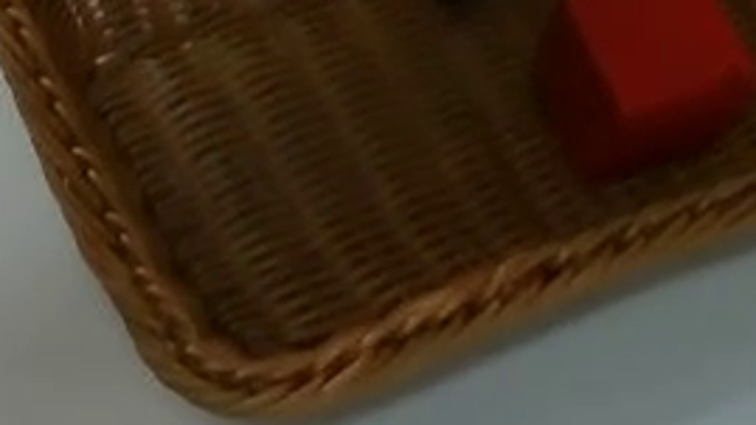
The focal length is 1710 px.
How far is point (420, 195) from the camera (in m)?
0.565
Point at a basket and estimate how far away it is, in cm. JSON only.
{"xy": [223, 353], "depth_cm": 47.2}
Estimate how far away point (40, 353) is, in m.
0.529
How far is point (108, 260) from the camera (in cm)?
48.1
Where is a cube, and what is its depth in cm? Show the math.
Position in the image: (647, 66)
Edges: (544, 106), (739, 33)
Apparent size = sqrt((739 - 544)^2 + (106 - 33)^2) = 208 px
True size: about 7.0 cm
Depth = focal length * true size / apparent size = 1710 * 7.0 / 208 = 57.5 cm
